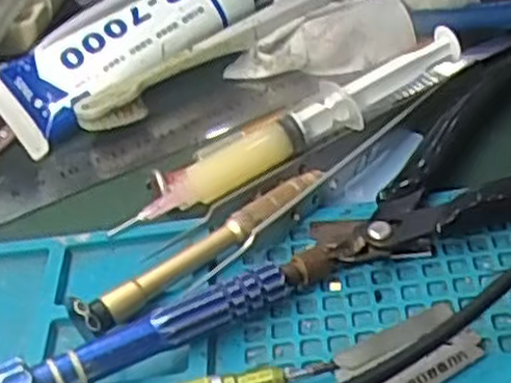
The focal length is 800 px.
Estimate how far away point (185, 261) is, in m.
0.240
